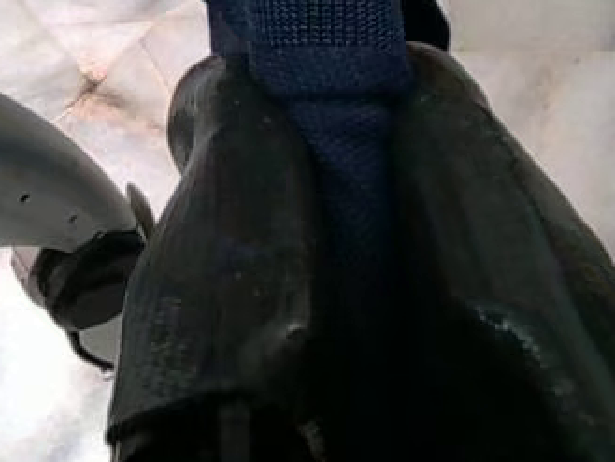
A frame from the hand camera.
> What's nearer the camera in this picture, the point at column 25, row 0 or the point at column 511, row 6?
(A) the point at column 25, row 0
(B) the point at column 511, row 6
B
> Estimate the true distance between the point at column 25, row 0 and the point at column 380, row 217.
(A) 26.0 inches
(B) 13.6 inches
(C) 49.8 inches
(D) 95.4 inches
C
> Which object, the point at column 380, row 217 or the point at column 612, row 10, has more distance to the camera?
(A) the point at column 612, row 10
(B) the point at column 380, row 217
A
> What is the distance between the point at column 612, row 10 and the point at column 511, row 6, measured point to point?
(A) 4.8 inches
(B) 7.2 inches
A
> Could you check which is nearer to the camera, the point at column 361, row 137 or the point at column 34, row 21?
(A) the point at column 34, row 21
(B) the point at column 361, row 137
B
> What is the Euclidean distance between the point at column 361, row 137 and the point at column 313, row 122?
0.2 inches
